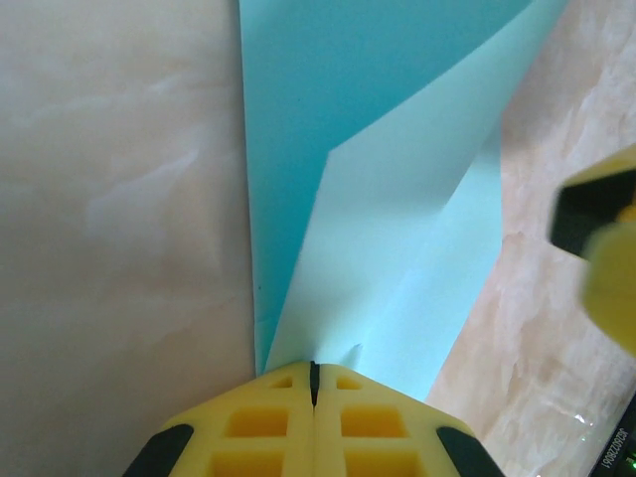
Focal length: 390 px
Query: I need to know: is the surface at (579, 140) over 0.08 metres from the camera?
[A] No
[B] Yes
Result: [B]
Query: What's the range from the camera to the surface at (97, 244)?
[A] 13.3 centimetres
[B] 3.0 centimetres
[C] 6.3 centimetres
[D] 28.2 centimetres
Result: [C]
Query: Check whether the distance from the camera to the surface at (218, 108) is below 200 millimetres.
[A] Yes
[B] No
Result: [A]
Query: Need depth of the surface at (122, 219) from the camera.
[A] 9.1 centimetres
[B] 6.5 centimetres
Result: [B]
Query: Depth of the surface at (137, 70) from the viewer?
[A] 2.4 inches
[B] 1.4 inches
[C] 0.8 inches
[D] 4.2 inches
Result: [A]
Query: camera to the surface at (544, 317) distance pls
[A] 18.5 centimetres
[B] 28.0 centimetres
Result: [A]
